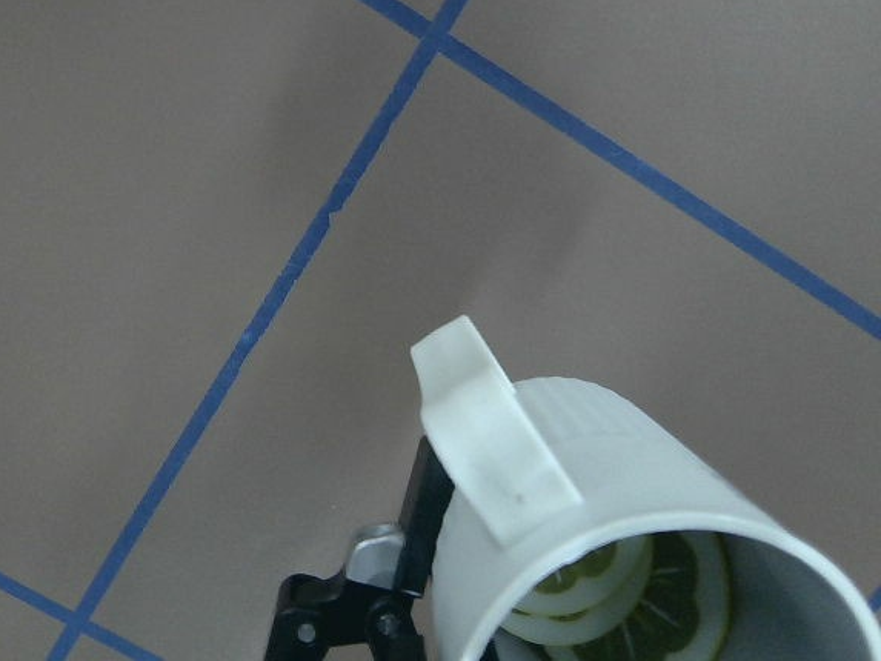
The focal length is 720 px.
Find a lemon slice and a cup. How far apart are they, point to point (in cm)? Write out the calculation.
Lemon slice: pixel (578, 584), depth: about 23.3 cm
Cup: pixel (561, 469), depth: about 16.8 cm
Difference across the image: about 5.8 cm
Depth difference = 23.3 - 16.8 = 6.5 cm
Straight-line distance = sqrt(difference across the image^2 + depth difference^2) = sqrt(5.8^2 + 6.5^2) = 8.7 cm
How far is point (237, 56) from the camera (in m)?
0.358
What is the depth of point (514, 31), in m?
0.354
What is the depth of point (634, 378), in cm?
39.1
